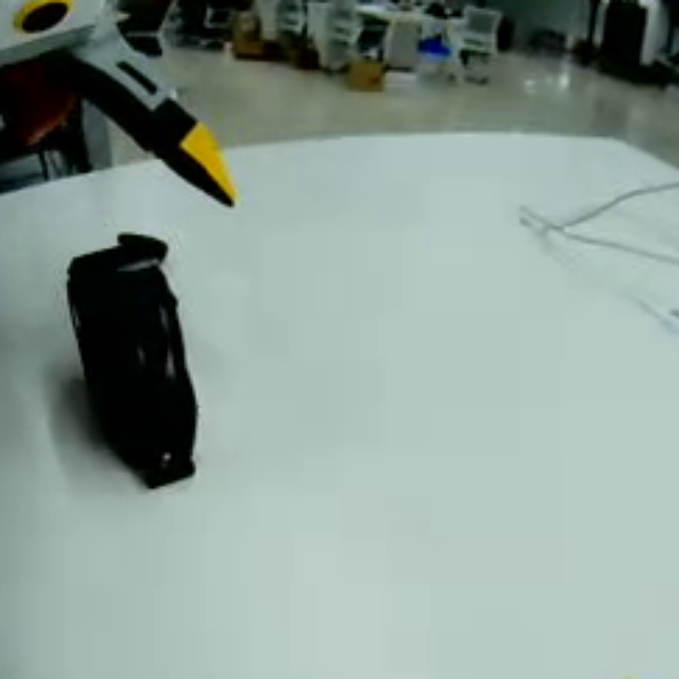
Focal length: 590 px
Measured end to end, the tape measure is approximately 0.117m.
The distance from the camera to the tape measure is 0.254m.
